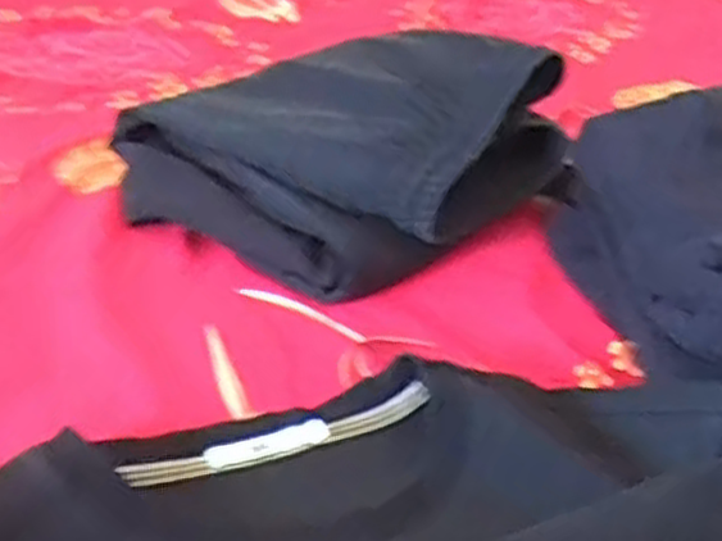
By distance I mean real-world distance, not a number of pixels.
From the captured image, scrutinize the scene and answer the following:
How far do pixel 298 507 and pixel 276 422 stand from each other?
0.192 ft

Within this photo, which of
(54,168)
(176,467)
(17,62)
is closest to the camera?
(176,467)

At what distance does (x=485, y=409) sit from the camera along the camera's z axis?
538mm

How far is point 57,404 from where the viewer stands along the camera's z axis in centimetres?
52.5

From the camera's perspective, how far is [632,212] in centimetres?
66.2

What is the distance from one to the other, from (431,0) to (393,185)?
2.396 feet

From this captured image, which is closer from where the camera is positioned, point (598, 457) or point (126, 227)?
point (598, 457)

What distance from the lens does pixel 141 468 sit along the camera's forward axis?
48.2 centimetres

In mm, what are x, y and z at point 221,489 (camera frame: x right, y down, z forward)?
(-70, 109, 482)

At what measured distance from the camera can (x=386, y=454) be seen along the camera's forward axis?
1.704ft

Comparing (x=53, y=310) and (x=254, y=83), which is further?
(x=254, y=83)

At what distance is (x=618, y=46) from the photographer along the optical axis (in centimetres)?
120.6

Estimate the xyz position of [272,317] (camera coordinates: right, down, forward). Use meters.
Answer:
(-0.057, 0.030, 0.622)

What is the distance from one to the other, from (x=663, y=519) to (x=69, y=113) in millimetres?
641

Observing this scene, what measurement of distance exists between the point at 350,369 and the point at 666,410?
18.3 centimetres

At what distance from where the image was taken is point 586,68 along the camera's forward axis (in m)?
1.164

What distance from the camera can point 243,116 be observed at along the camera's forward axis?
2.399 feet

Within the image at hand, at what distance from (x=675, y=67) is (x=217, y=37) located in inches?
21.72

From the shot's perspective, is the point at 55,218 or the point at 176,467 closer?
the point at 176,467

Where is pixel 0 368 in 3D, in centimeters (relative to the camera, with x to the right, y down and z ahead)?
(-20.5, 5.6, 55.1)

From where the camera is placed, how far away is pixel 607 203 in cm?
68.8

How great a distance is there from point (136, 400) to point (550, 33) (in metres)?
0.895

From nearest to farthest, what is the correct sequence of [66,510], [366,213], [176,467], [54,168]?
[66,510] → [176,467] → [366,213] → [54,168]
